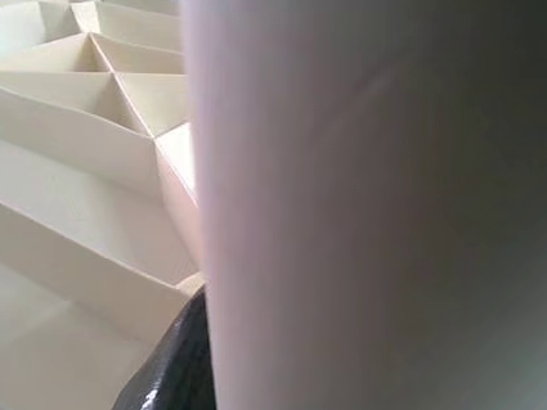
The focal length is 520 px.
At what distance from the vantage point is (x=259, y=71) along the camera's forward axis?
46 mm

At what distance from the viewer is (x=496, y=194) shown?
40 mm

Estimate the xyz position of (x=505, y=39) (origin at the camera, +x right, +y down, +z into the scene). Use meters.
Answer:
(0.017, -0.012, 0.037)

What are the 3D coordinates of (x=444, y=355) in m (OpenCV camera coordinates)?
(0.016, 0.014, 0.048)

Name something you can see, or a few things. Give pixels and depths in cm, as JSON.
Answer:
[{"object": "white leg", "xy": [443, 238], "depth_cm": 4.3}]

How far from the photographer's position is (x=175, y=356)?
0.065 m

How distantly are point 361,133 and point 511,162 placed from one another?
0.47 inches

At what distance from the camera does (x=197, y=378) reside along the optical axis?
2.48 inches

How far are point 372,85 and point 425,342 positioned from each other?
24mm

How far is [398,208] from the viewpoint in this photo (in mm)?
43

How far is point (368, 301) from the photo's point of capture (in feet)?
0.155

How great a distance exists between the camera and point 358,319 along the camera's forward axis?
49 mm

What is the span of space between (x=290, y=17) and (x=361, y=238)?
1.9cm

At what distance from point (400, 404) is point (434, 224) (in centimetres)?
2.1

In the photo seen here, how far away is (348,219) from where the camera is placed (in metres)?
0.045
